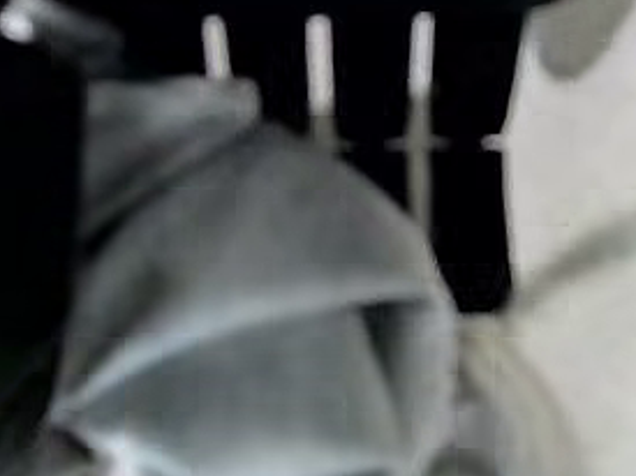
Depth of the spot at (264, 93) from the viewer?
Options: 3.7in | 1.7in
3.7in
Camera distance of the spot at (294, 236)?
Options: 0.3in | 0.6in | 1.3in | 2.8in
2.8in
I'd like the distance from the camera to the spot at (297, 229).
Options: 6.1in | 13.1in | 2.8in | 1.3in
2.8in
